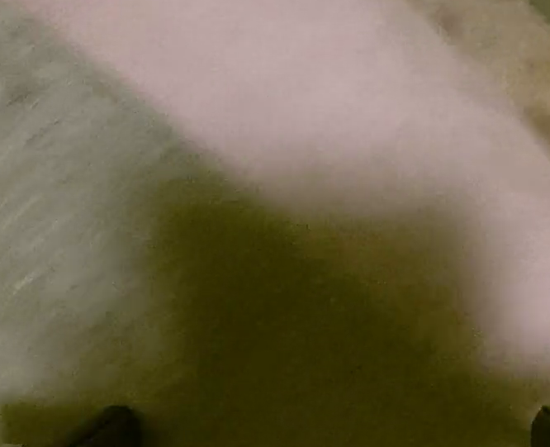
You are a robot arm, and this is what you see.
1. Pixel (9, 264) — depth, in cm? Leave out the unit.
17.7
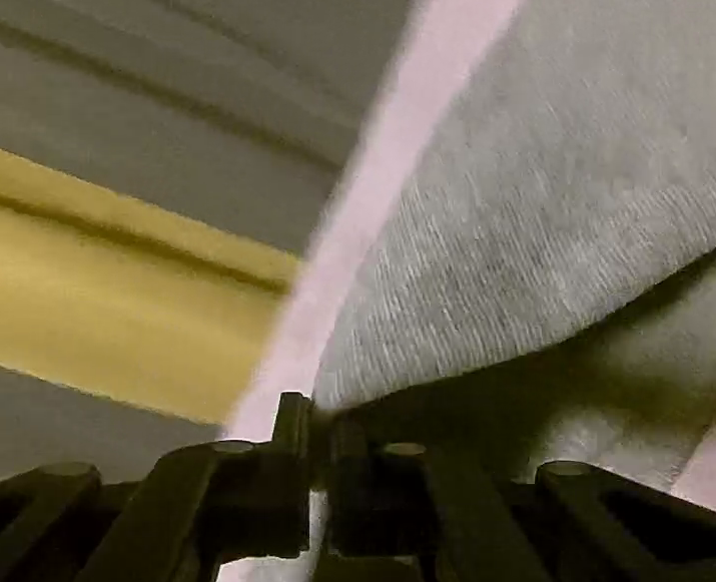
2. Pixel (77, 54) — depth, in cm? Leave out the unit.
89.4
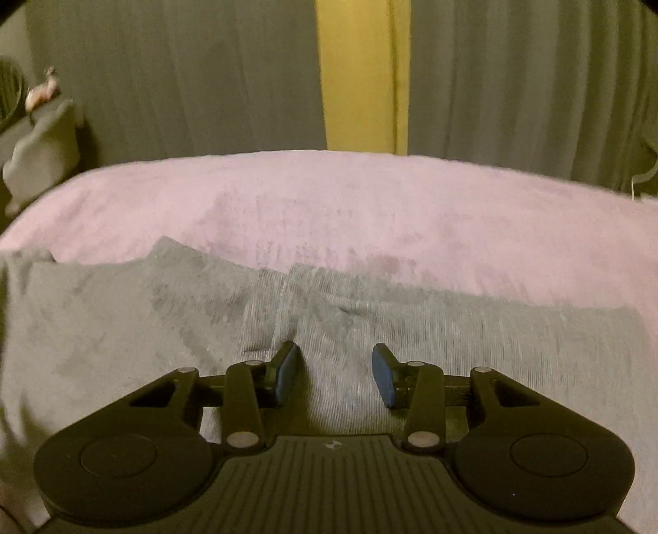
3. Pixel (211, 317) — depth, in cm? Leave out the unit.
15.0
